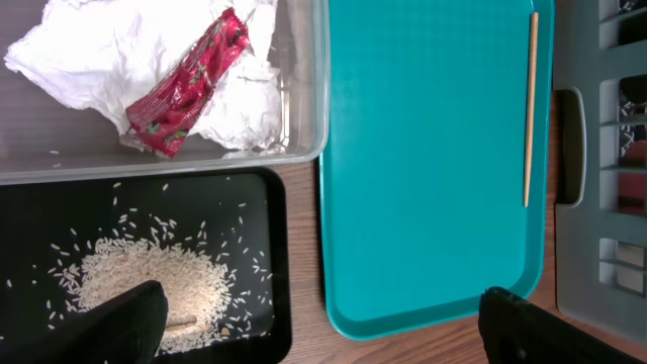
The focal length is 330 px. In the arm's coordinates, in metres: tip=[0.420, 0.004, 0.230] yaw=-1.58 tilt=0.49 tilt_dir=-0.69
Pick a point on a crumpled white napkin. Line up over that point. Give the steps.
Crumpled white napkin: pixel (91, 56)
Spot straight below the gripper: (246, 198)
Gap right in the image ≈ -0.119 m
Gap up in the image ≈ 0.118 m
Image right, in the arm's axes = (cos(yaw), sin(yaw)) = (cos(-1.58), sin(-1.58)) = (-0.009, -1.000)
Image up, in the arm's axes = (-sin(yaw), cos(yaw)) = (1.000, -0.009)
Move = gap right × image right + gap up × image up = -0.119 × (-0.009, -1.000) + 0.118 × (1.000, -0.009) = (0.119, 0.118) m
New position = tip + move = (0.420, 0.004) + (0.119, 0.118) = (0.539, 0.122) m
Distance to move = √(0.119² + 0.118²) = 0.168 m
Lined up before moving (within 0.02 m)? 0.168 ≥ 0.02, so no
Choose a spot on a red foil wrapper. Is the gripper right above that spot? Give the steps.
Red foil wrapper: pixel (187, 86)
Spot straight below the gripper: (246, 198)
Gap right in the image ≈ -0.048 m
Gap up in the image ≈ 0.094 m
Image right, in the arm's axes = (cos(yaw), sin(yaw)) = (cos(-1.58), sin(-1.58)) = (-0.009, -1.000)
Image up, in the arm's axes = (-sin(yaw), cos(yaw)) = (1.000, -0.009)
Move = gap right × image right + gap up × image up = -0.048 × (-0.009, -1.000) + 0.094 × (1.000, -0.009) = (0.094, 0.047) m
New position = tip + move = (0.420, 0.004) + (0.094, 0.047) = (0.514, 0.051) m
Distance to move = √(0.094² + 0.047²) = 0.105 m
Lined up (within 0.02 m)? 0.105 ≥ 0.02, so no
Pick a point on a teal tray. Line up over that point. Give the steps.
Teal tray: pixel (435, 152)
Spot straight below the gripper: (246, 198)
Gap right in the image ≈ 0.214 m
Gap up in the image ≈ 0.048 m
Image right, in the arm's axes = (cos(yaw), sin(yaw)) = (cos(-1.58), sin(-1.58)) = (-0.009, -1.000)
Image up, in the arm's axes = (-sin(yaw), cos(yaw)) = (1.000, -0.009)
Move = gap right × image right + gap up × image up = 0.214 × (-0.009, -1.000) + 0.048 × (1.000, -0.009) = (0.046, -0.214) m
New position = tip + move = (0.420, 0.004) + (0.046, -0.214) = (0.466, -0.210) m
Distance to move = √(0.046² + (-0.214)²) = 0.219 m
Lined up before moving (within 0.02 m)? 0.219 ≥ 0.02, so no
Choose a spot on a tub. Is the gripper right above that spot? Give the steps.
Tub: pixel (315, 101)
Spot straight below the gripper: (246, 198)
Gap right in the image ≈ 0.041 m
Gap up in the image ≈ 0.080 m
Image right, in the arm's axes = (cos(yaw), sin(yaw)) = (cos(-1.58), sin(-1.58)) = (-0.009, -1.000)
Image up, in the arm's axes = (-sin(yaw), cos(yaw)) = (1.000, -0.009)
Move = gap right × image right + gap up × image up = 0.041 × (-0.009, -1.000) + 0.080 × (1.000, -0.009) = (0.080, -0.042) m
New position = tip + move = (0.420, 0.004) + (0.080, -0.042) = (0.500, -0.038) m
Distance to move = √(0.080² + (-0.042)²) = 0.090 m
Lined up (within 0.02 m)? 0.090 ≥ 0.02, so no
